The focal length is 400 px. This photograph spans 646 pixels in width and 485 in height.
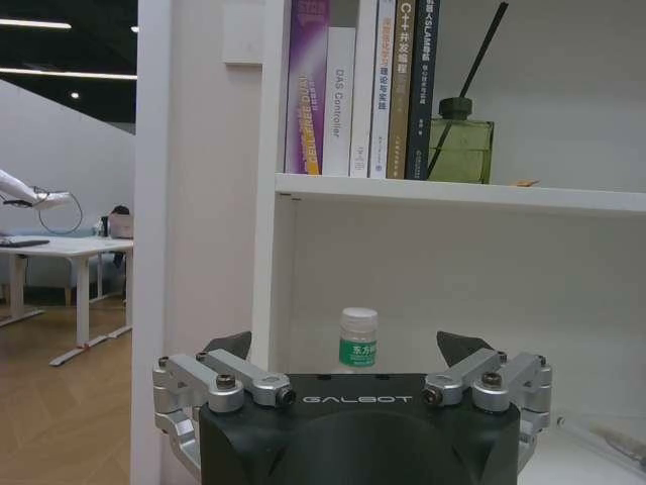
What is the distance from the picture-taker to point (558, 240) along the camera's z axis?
2.078 ft

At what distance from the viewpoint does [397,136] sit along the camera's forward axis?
43.8 cm

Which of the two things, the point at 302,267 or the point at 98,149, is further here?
the point at 98,149

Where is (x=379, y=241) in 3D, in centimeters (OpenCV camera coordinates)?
(8.9, -0.8, 63.6)

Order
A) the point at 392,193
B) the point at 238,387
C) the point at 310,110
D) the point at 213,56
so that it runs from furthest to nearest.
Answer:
the point at 213,56, the point at 310,110, the point at 392,193, the point at 238,387

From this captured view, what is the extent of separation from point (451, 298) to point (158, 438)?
1.762 feet

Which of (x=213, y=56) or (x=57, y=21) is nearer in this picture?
(x=213, y=56)

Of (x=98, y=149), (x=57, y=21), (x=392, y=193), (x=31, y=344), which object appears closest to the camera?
(x=392, y=193)

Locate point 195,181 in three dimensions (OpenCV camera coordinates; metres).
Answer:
(-0.206, -0.105, 0.641)

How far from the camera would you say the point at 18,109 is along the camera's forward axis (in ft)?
12.500

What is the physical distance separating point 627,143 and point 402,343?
47.3cm

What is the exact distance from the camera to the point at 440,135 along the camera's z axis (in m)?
0.499

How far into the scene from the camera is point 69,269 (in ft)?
12.503

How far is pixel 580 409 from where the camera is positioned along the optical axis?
0.654 m

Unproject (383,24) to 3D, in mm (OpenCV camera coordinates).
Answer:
(65, -241, 429)

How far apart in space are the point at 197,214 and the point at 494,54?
1.737 ft

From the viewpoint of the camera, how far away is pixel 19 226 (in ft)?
11.753

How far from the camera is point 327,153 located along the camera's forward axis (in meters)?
0.447

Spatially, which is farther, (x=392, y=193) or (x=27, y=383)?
(x=27, y=383)

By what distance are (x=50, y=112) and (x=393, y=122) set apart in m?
4.925

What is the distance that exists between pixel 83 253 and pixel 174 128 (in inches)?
94.88

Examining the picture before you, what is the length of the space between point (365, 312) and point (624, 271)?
0.486 metres

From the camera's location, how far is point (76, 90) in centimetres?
558.7
